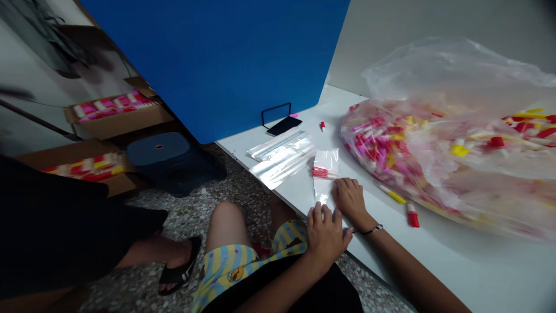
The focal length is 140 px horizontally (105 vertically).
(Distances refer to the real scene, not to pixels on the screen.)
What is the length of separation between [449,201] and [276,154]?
43.4 centimetres

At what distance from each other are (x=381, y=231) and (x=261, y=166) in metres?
0.342

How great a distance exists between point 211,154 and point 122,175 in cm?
52.8

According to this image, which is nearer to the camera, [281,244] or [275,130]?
[281,244]

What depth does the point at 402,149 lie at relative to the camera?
0.328m

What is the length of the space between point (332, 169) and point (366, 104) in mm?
379

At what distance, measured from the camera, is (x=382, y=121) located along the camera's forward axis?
1.308 feet

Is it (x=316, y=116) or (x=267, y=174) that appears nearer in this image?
(x=267, y=174)

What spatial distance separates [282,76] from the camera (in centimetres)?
45.7

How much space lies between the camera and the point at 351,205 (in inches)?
12.71

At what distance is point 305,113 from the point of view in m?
0.656

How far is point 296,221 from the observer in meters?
0.504

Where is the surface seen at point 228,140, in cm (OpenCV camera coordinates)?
(-17.6, -7.8, 51.9)

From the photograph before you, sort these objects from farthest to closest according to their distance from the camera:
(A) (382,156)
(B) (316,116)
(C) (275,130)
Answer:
(B) (316,116)
(C) (275,130)
(A) (382,156)

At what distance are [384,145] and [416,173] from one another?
11.7 centimetres

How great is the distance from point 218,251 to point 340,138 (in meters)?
0.593

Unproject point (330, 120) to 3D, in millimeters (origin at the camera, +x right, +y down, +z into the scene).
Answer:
(243, -223, 627)

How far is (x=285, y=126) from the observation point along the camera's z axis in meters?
0.572

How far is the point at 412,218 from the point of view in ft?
1.080

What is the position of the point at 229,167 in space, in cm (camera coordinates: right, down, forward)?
(-39.3, 11.8, 117.3)

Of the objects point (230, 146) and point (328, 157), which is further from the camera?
point (230, 146)

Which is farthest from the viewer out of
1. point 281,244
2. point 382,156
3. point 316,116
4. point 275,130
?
point 316,116

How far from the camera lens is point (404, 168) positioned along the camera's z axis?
0.333 meters
